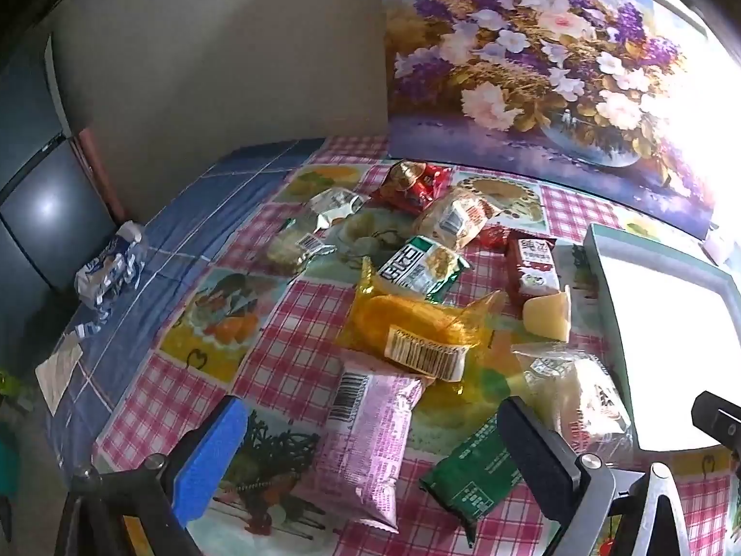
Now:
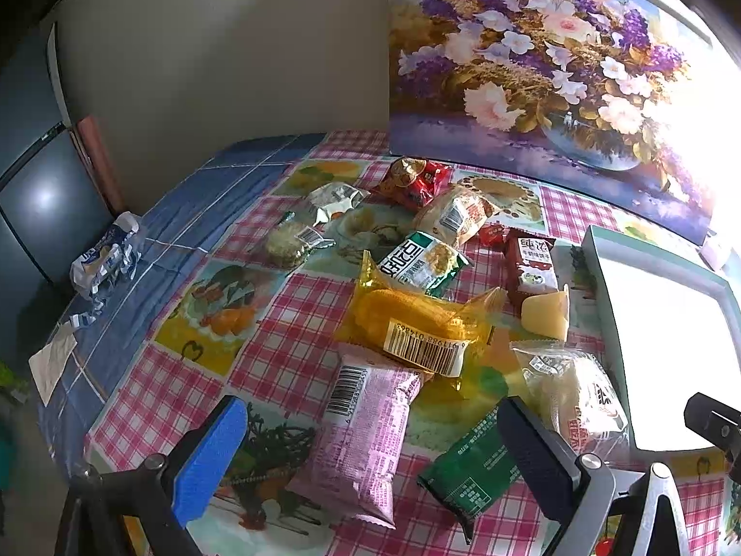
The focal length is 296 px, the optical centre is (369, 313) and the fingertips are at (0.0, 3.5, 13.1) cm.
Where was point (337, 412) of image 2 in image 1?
[339, 419]
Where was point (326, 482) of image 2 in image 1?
[329, 488]
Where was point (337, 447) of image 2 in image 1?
[339, 453]
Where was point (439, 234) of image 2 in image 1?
[439, 237]
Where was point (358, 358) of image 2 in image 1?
[360, 365]
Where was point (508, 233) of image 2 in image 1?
[508, 235]
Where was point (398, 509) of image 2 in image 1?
[401, 514]
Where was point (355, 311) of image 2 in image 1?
[356, 318]
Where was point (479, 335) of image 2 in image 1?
[480, 339]
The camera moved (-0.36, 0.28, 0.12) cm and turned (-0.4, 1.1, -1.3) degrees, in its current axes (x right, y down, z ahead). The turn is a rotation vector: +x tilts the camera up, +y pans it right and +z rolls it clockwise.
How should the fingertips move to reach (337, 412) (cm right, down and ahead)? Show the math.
Same point in image 1: (339, 419)
Lens distortion: small
With the camera's turn undone = (339, 419) rotated by (0.4, -1.1, 1.3) degrees = (331, 416)
Parallax in x = 331 - 337 = -6 px, too small to triangulate
Depth: about 15.7 cm
Right of the camera: about -1.8 cm
Down from the camera: about 5.5 cm
Offset = (right, down, depth) - fingertips = (-1.8, 5.5, 15.7) - (0.0, 3.5, 13.1) = (-1.8, 2.0, 2.6) cm
Is that point where the fingertips would close? no
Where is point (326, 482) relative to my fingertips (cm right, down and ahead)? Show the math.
Same point in image 1: (329, 488)
Lens distortion: too large to triangulate
Depth: about 13.8 cm
Right of the camera: about -2.3 cm
Down from the camera: about 9.0 cm
Offset = (right, down, depth) - fingertips = (-2.3, 9.0, 13.8) - (0.0, 3.5, 13.1) = (-2.3, 5.5, 0.7) cm
Is that point where the fingertips would close? no
